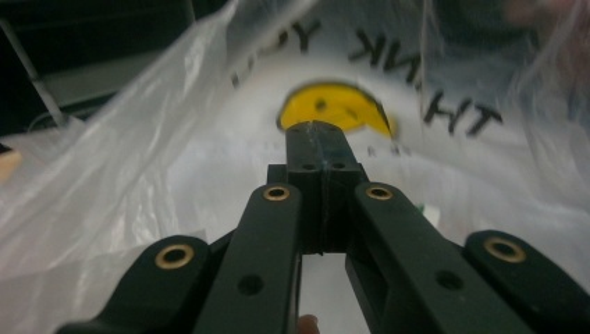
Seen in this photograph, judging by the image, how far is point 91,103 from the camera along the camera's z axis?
146.5 cm

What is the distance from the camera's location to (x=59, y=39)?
1268 millimetres

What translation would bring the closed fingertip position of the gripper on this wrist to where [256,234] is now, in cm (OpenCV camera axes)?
(-1.3, 1.9, -4.2)

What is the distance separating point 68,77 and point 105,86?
0.471 feet

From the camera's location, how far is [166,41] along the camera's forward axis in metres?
1.531

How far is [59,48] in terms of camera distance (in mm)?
1280

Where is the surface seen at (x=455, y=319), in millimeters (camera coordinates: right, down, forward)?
(25, 23, 46)

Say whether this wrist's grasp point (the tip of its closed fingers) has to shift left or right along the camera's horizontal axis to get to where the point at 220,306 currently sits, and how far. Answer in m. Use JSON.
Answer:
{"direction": "left", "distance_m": 0.017}

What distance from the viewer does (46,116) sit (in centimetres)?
138.5

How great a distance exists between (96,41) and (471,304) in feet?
5.581

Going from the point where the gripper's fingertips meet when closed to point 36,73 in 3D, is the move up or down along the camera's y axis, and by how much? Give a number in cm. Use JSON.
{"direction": "up", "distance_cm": 39.3}

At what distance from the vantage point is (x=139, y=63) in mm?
1506

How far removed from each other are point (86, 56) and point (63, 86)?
174mm

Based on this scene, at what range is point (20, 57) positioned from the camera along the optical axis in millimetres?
1207

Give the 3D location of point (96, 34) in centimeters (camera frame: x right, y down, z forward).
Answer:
(-88.6, -59.5, 133.6)

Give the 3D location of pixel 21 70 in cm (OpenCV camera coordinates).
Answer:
(-114.4, -40.6, 125.5)

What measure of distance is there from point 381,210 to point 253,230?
3.2cm

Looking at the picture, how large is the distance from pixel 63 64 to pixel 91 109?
22.9 centimetres

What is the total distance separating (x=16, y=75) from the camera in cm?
125.6

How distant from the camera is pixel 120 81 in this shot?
1.484 meters

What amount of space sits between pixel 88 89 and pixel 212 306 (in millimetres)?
1718

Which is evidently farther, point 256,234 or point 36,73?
point 36,73

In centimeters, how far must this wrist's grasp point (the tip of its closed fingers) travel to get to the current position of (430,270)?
6.1

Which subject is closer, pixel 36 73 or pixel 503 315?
pixel 503 315
